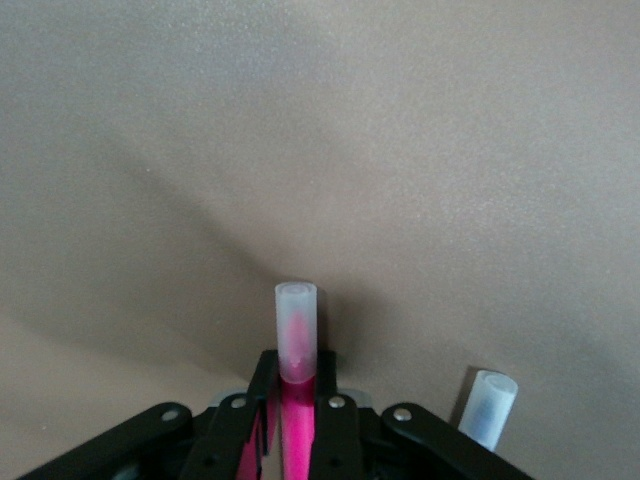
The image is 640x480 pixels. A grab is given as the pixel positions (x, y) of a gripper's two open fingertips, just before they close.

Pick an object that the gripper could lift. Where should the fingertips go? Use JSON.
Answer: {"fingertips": [[440, 388], [529, 413]]}

